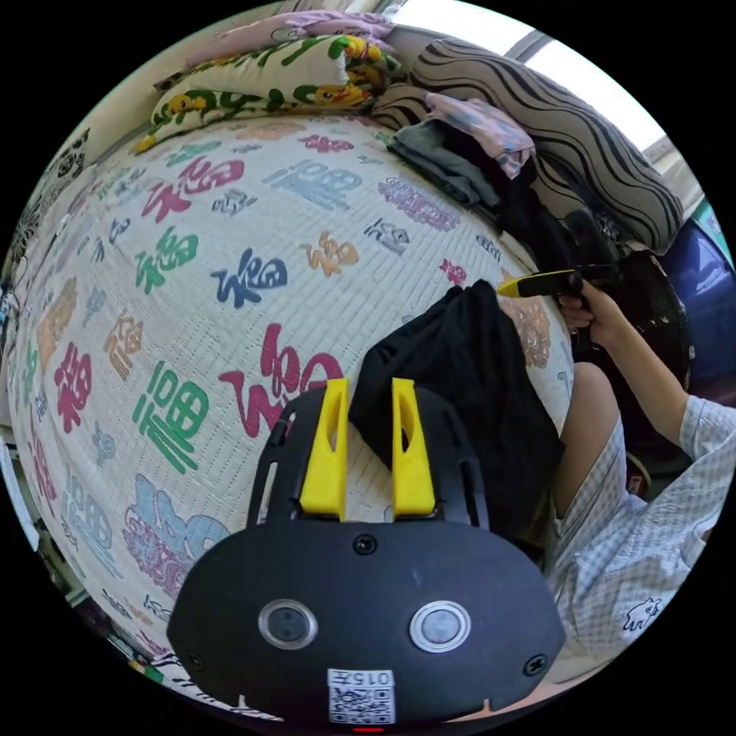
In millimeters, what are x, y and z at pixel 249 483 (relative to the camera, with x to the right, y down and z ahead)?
(-114, 100, 167)

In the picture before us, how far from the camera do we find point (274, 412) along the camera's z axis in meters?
0.19

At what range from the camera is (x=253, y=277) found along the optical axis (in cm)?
20.6

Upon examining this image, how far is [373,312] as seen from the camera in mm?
239

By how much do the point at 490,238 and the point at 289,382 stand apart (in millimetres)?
476

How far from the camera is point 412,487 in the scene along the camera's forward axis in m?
0.07

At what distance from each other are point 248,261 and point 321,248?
0.09 metres

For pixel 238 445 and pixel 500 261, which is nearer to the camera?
pixel 238 445

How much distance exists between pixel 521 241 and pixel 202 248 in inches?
23.82

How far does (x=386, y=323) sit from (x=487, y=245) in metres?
0.32

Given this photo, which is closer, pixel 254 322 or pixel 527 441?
pixel 254 322

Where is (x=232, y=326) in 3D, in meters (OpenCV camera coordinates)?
(-0.143, -0.050, 0.191)

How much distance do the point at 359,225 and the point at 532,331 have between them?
34.8 centimetres

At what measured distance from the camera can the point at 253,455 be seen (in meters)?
0.18

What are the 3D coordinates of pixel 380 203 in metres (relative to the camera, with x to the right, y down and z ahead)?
(0.015, -0.283, 0.287)

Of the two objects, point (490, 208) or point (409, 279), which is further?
point (490, 208)

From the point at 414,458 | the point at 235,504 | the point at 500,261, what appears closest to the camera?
the point at 414,458

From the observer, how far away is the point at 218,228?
202 mm

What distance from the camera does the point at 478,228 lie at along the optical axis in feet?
1.17

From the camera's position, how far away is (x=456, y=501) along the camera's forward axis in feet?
0.20

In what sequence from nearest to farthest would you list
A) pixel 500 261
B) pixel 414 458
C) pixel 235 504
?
pixel 414 458
pixel 235 504
pixel 500 261

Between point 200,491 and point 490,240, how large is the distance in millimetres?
616

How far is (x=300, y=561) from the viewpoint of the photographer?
0.04 meters
